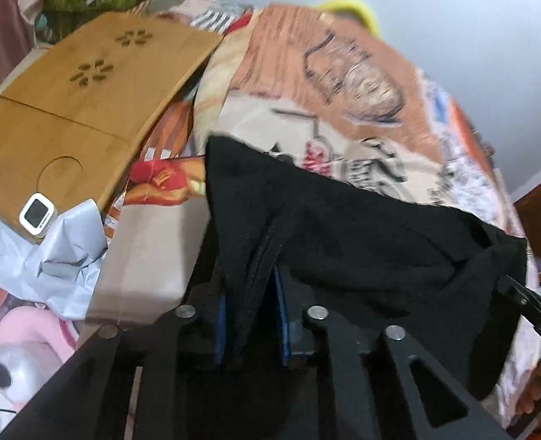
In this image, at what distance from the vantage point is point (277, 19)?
398mm

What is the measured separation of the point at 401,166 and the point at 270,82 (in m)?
0.223

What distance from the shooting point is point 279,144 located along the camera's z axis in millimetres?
291

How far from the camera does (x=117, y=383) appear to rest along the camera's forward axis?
0.051m

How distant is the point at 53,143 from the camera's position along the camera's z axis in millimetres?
223

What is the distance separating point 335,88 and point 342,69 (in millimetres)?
59

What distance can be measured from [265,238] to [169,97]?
0.298 metres

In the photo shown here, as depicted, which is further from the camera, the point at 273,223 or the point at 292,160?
the point at 292,160

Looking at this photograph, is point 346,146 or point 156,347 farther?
point 346,146

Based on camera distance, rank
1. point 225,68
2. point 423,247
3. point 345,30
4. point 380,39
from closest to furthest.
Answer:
point 423,247 < point 225,68 < point 345,30 < point 380,39

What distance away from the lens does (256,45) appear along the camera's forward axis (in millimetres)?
367

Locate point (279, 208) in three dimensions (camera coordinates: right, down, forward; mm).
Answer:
(5, -7, 144)

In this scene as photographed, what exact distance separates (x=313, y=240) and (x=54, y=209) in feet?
0.826

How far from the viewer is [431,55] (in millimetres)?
947

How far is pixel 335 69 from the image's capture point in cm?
41.0

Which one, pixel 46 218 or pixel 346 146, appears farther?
pixel 346 146

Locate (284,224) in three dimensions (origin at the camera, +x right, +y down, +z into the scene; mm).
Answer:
(7, 3, 135)

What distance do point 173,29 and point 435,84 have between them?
2.176ft

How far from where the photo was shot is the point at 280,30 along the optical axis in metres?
0.395

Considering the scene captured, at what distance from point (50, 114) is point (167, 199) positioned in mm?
265

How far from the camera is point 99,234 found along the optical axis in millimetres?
218

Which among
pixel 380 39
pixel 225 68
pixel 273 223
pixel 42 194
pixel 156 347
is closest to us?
pixel 156 347

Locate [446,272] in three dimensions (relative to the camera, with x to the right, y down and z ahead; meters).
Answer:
(0.151, 0.047, 0.176)
